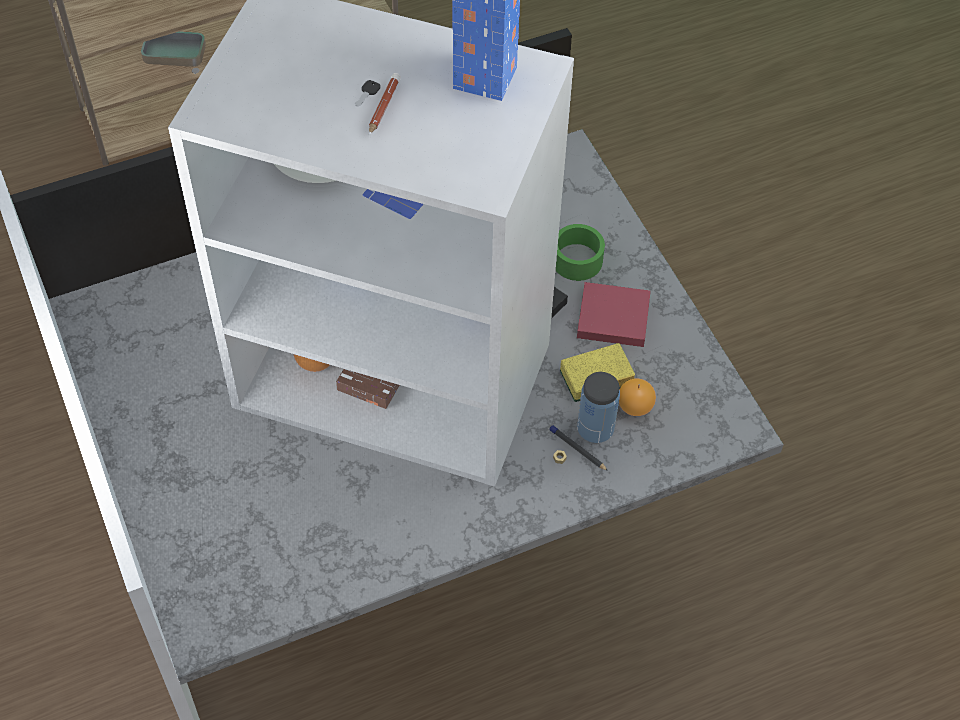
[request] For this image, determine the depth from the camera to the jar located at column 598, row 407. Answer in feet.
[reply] 8.0
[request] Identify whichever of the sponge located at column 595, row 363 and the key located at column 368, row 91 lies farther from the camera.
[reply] sponge
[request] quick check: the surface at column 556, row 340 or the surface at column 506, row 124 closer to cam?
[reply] surface at column 506, row 124
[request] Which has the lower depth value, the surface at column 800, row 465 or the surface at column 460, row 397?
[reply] surface at column 460, row 397
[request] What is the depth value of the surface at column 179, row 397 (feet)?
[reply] 8.5
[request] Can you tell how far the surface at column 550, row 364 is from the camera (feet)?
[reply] 8.6
